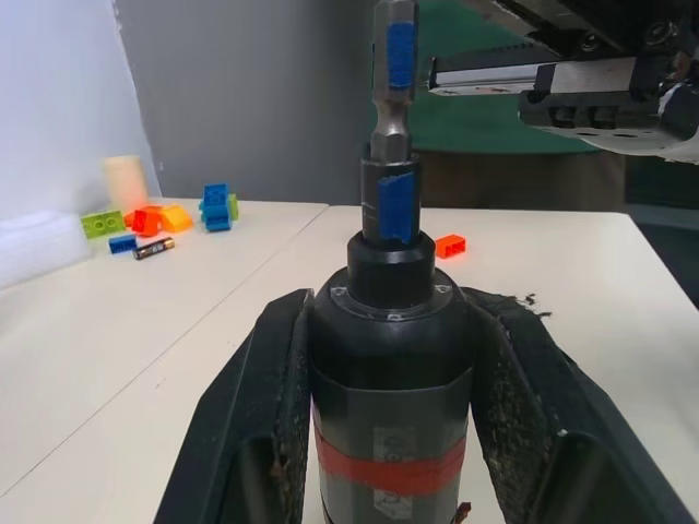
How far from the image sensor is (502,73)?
0.438 ft

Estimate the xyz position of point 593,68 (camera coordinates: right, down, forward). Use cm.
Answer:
(6.3, -5.1, 10.8)

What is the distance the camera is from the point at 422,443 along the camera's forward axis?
80 mm

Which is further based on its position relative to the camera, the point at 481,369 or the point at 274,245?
the point at 274,245

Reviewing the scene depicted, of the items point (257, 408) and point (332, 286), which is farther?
point (332, 286)

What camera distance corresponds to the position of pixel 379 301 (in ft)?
0.257

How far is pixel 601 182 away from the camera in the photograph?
0.631 meters

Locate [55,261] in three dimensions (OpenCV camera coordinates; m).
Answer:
(-0.377, -0.009, 0.558)

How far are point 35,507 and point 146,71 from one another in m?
0.867

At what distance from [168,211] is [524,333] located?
2.172 feet

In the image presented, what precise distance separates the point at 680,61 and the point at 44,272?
64.5 cm

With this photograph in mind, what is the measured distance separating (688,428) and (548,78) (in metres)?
0.244

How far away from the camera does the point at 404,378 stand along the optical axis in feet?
0.244

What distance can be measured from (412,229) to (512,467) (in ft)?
0.139

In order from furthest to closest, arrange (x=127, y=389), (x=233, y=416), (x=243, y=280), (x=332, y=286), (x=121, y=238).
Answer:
(x=121, y=238) > (x=243, y=280) > (x=127, y=389) > (x=332, y=286) > (x=233, y=416)

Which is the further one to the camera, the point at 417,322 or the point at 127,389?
the point at 127,389

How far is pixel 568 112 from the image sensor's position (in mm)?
117

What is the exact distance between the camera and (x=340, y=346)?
0.254 feet

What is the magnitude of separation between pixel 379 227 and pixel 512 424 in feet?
0.127

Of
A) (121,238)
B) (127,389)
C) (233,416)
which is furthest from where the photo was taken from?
(121,238)

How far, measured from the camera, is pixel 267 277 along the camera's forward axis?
47.5cm

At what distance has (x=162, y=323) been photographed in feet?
1.308

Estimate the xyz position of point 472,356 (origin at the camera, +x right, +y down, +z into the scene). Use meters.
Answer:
(0.024, 0.017, 0.081)
